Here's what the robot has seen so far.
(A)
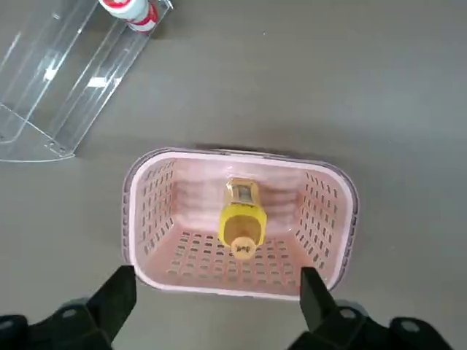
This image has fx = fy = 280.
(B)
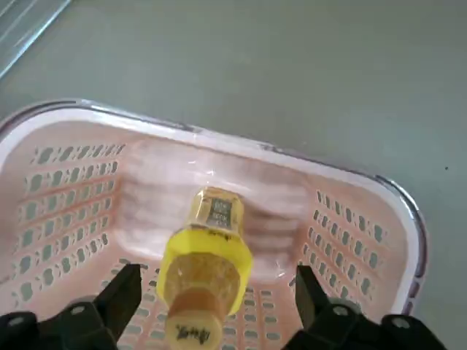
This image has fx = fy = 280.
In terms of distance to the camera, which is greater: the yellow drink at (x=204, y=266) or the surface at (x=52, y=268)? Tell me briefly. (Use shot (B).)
The surface at (x=52, y=268) is farther.
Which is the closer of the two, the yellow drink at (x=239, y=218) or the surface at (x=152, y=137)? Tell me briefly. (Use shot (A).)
The yellow drink at (x=239, y=218).
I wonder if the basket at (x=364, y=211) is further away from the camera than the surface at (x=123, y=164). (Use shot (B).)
No.
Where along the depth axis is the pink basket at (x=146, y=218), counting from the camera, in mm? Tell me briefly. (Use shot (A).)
It's roughly 408mm from the lens.
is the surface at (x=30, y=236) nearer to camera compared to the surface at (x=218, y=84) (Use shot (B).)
Yes.
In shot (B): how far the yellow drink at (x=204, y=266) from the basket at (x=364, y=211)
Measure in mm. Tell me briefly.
~133mm
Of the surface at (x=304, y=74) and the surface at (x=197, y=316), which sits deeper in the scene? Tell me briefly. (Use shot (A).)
That would be the surface at (x=197, y=316).
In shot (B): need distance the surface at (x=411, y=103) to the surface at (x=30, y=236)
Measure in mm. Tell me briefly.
roughly 419mm
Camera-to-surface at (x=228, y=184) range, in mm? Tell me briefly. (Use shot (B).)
The surface at (x=228, y=184) sits about 348mm away.
